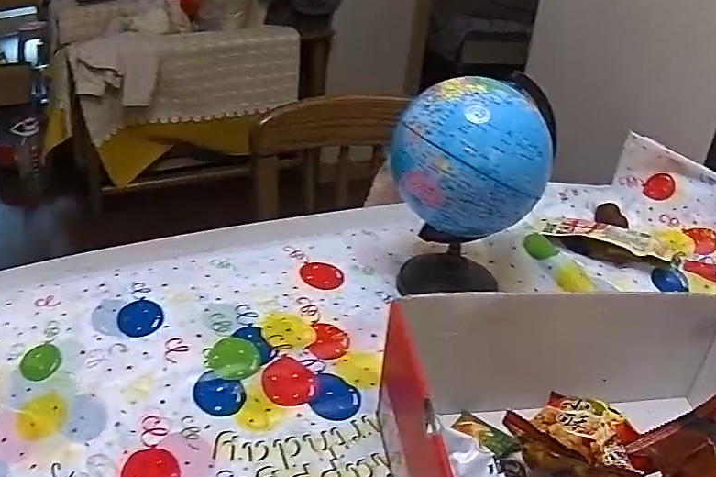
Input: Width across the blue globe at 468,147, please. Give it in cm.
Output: 13.3 centimeters
